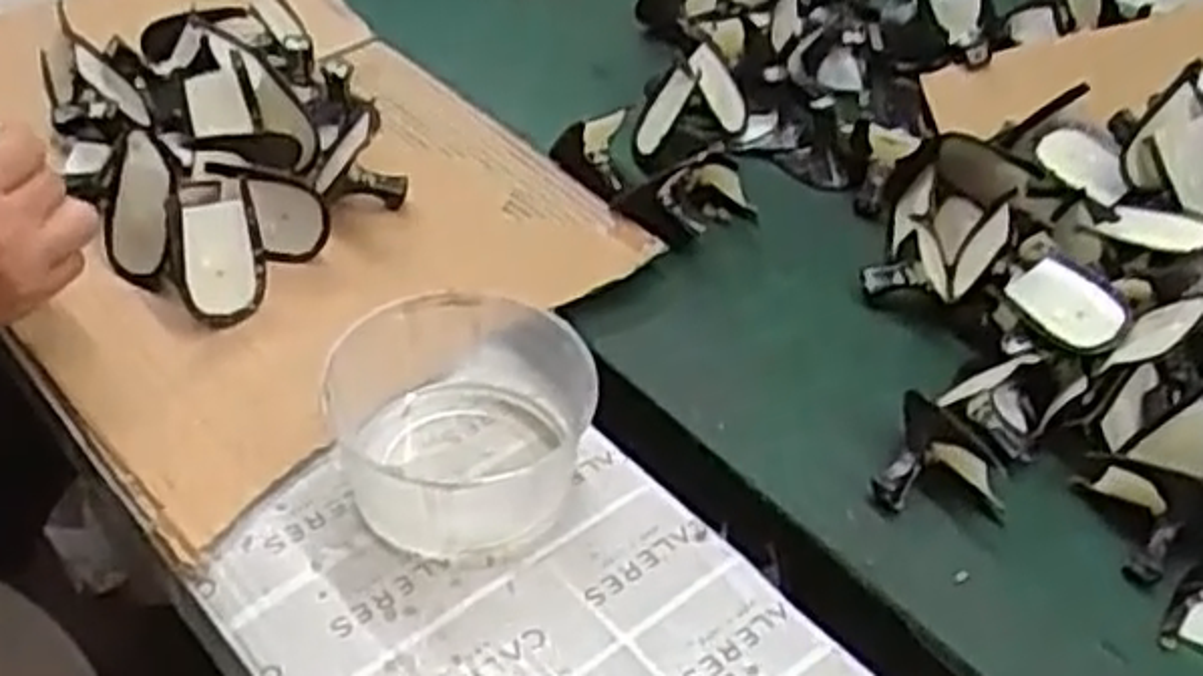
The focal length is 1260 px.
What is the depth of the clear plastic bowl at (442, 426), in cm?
57.1
